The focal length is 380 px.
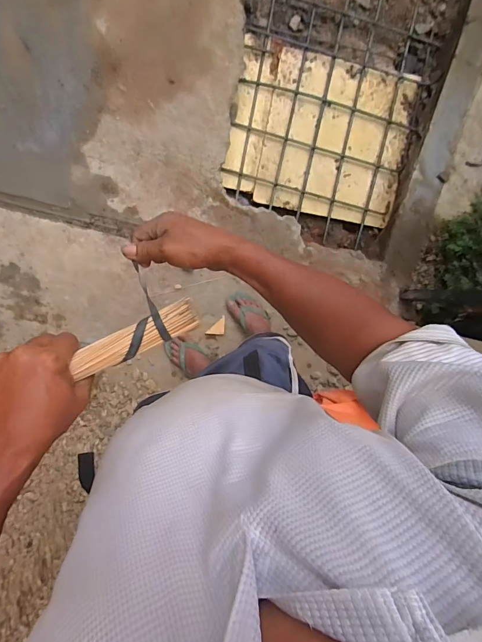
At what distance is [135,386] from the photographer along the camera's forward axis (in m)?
1.349

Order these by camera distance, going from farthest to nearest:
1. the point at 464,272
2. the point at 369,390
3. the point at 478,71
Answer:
the point at 478,71, the point at 464,272, the point at 369,390

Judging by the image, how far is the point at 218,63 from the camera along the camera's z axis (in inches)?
52.72

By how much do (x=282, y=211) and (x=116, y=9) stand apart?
0.908 metres

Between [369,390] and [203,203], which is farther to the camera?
[203,203]

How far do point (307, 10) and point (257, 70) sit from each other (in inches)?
11.63

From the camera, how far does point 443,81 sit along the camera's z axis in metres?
1.477

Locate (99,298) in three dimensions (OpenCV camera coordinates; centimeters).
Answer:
(-52.0, -8.0, 135.7)

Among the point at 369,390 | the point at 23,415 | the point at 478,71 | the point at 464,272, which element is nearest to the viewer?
the point at 23,415

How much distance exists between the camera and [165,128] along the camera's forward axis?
135.7cm

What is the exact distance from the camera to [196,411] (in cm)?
37.8

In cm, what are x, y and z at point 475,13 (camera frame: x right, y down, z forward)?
(83.6, -110.3, 143.9)

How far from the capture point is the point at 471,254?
127.1 centimetres

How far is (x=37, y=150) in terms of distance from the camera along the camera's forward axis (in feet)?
4.328

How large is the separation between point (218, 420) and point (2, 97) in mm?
1485

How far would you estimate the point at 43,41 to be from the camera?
50.13 inches

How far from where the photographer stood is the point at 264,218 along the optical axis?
1407 mm

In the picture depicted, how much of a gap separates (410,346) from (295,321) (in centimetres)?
12.6

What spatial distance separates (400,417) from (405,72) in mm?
1660

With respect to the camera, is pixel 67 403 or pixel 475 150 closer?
pixel 67 403

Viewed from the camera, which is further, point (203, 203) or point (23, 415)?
point (203, 203)

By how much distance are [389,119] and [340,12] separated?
0.435 m

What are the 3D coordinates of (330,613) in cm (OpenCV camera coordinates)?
(3.9, 13.0, 16.9)
